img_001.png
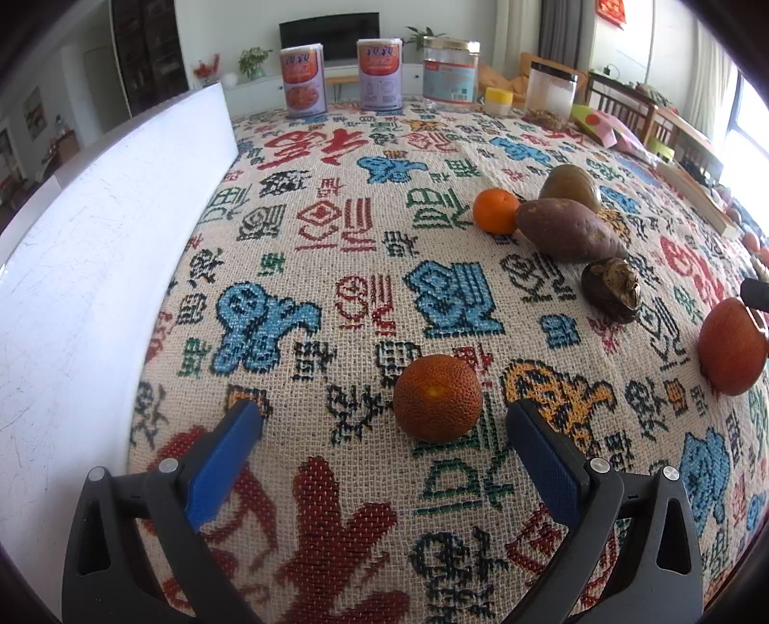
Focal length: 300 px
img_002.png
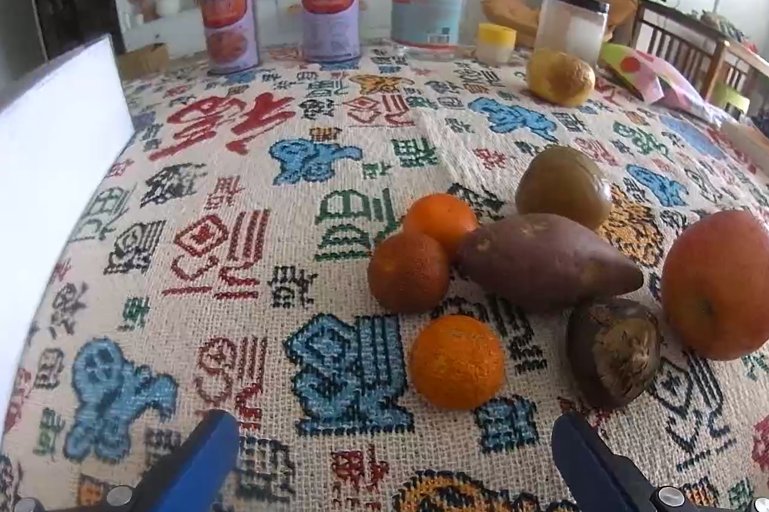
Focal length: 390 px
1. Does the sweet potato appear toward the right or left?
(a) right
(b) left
a
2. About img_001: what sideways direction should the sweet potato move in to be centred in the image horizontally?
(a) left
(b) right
a
